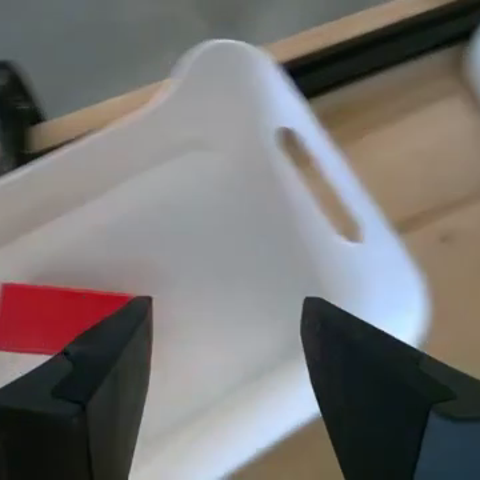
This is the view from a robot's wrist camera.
Operator: How much do the fingers need to go left or right to get in line with the red block located at (42, 314), in centimetres? Answer in JSON. Use signs: + is right.
Robot: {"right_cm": -7.9}
Operator: What's the along-axis gap between the gripper tips and the red block located at (42, 314), in centimetres? Answer in JSON.
Robot: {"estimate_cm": 7.4}
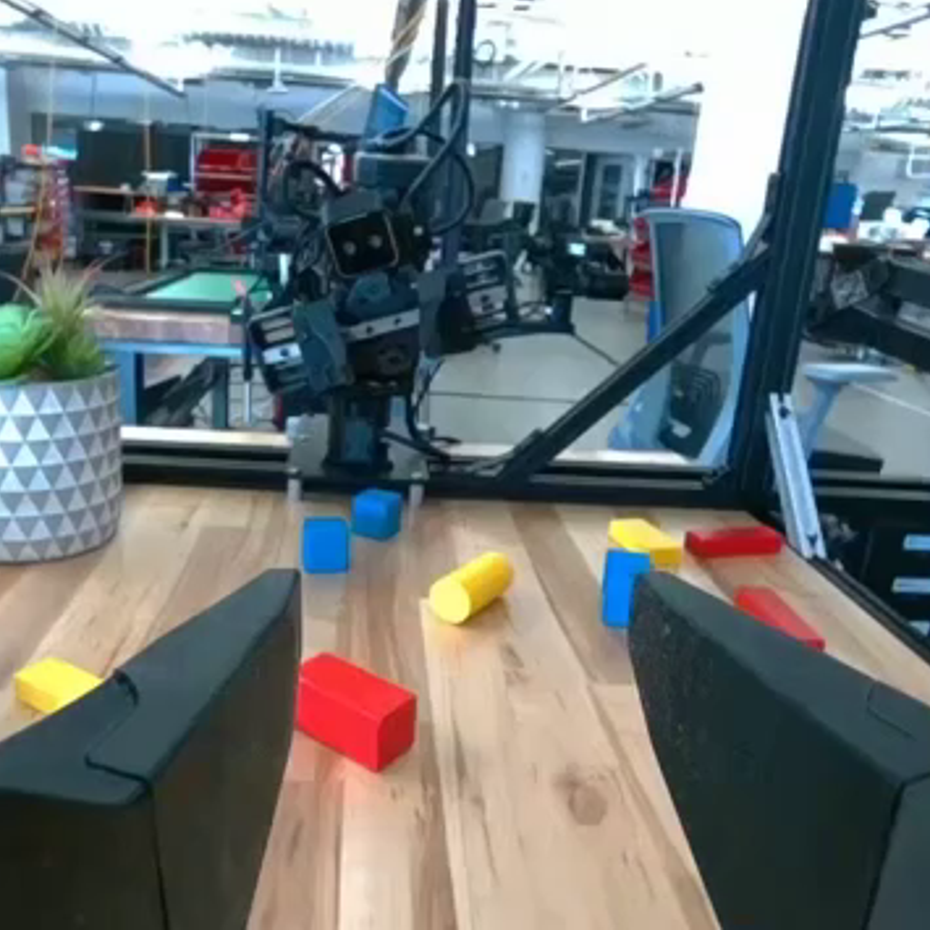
Operator: How much do the fingers need to go left or right to get in line with the red block located at (354, 719), in centimetres? Answer in JSON. Count right as positive.
Robot: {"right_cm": -3.4}
Operator: What's the along-axis gap between the gripper tips and the red block located at (354, 719), in centimetres? Answer in JSON.
Robot: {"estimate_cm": 24.1}
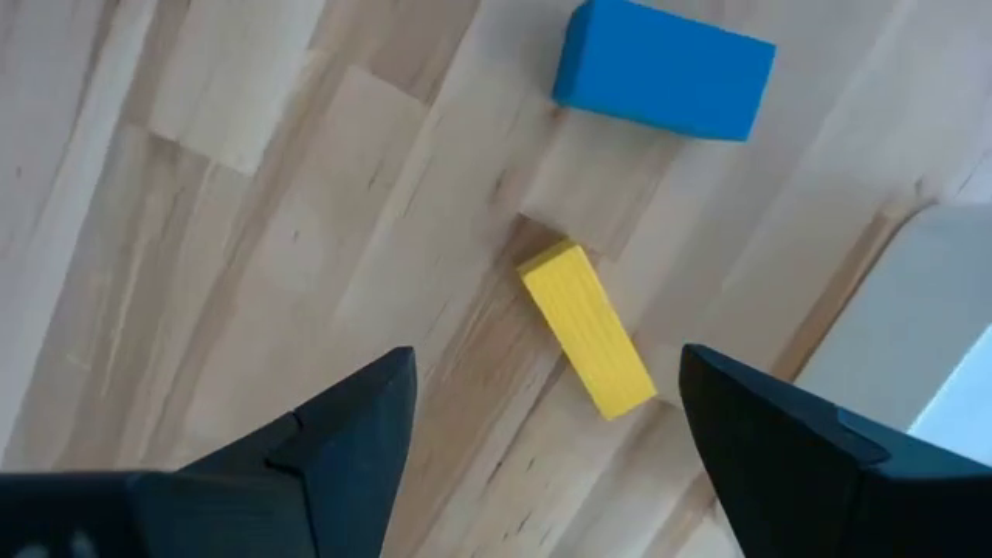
Operator: How much do the fingers need to go left or right to get in line with the small yellow block located at (560, 273), in centimetres? Answer in JSON. Count right as positive.
Robot: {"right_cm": 0.8}
Operator: What's the along-axis gap between the gripper tips and the small blue cube block located at (659, 70), in centimetres? Answer in JSON.
Robot: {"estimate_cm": 6.6}
